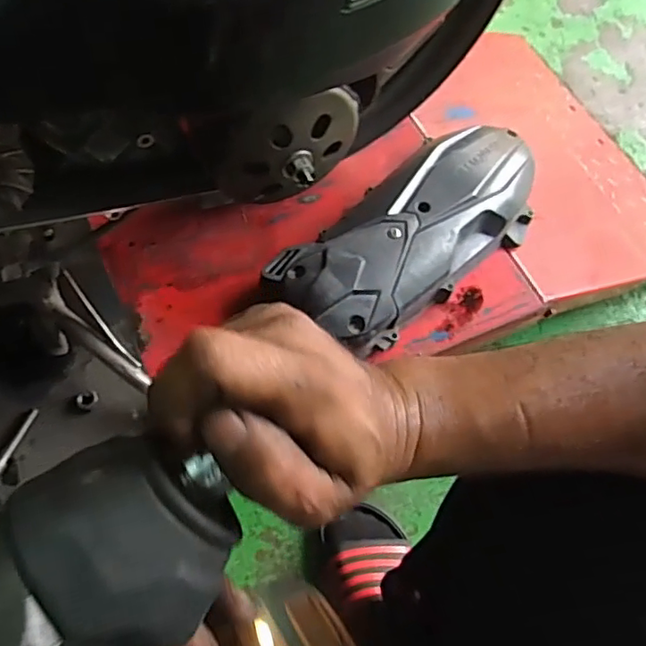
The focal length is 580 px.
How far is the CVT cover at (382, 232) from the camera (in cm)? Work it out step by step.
Endpoints: (307, 316), (531, 150)
Real span ≈ 34.6 cm
Span in the image = √((531 - 307)² + (316 - 150)²) = 279 px
Distance from the camera = focal length · real span / span in the image = 580 · 34.6 / 279 = 71.9 cm
